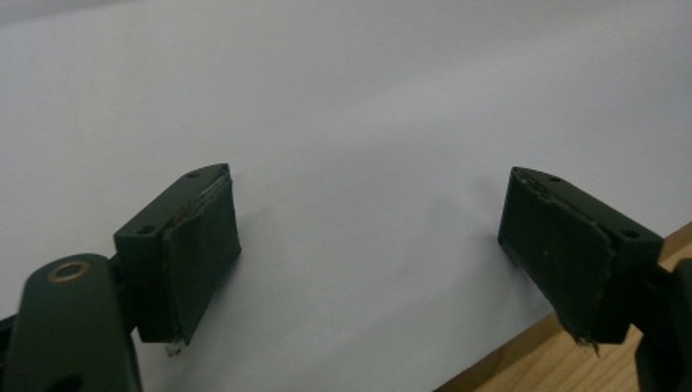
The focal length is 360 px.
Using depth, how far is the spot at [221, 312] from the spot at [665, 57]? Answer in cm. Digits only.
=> 21.1
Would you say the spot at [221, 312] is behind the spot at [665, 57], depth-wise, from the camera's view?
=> no
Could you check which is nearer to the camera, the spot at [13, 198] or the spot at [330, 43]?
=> spot at [13, 198]
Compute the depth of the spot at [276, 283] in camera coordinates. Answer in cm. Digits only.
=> 9.7
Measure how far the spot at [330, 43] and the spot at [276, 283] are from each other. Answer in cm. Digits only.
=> 11.3
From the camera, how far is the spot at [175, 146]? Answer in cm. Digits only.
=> 12.4
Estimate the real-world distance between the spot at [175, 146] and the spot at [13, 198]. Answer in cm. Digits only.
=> 5.0
